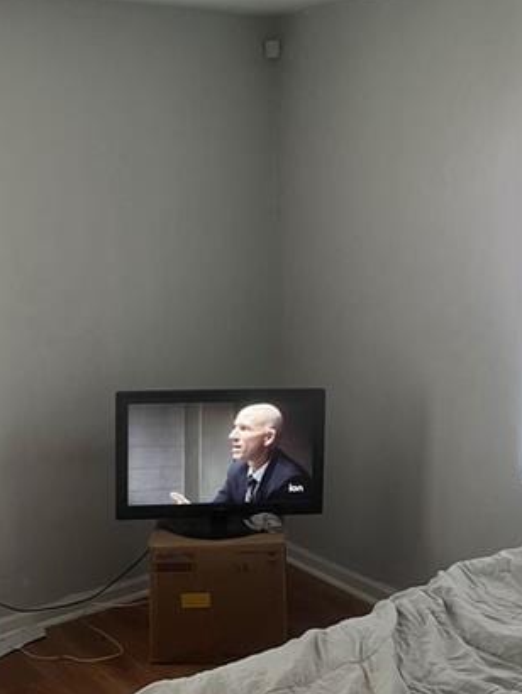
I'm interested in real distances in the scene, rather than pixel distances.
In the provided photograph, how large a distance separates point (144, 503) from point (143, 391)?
412 mm

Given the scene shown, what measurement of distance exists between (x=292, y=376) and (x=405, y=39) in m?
1.57

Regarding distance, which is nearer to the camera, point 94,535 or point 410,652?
point 410,652

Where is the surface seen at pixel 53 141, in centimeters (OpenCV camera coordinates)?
(-79, -78, 356)

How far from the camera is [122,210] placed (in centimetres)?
379

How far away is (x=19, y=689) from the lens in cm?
336

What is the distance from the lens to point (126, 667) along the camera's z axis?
348 cm

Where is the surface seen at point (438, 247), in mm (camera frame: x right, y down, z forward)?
(660, -371, 3534)

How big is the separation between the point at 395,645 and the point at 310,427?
47.4 inches

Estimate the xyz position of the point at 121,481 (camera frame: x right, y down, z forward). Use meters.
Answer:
(-0.51, 0.49, 3.51)

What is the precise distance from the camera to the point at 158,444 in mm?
3520

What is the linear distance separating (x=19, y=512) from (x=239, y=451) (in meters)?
0.90

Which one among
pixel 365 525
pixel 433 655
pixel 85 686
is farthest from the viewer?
pixel 365 525

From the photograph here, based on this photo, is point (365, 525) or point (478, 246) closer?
point (478, 246)

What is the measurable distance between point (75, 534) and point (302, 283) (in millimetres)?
1428

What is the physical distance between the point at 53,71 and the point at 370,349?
1.65 m

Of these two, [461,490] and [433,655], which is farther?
[461,490]

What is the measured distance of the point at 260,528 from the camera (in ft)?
11.7

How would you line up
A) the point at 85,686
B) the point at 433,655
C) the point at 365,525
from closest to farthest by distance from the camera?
the point at 433,655, the point at 85,686, the point at 365,525

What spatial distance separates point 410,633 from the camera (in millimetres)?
2514

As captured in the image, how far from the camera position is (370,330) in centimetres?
387

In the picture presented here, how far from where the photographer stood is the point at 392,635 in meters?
2.48

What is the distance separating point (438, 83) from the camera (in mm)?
3441
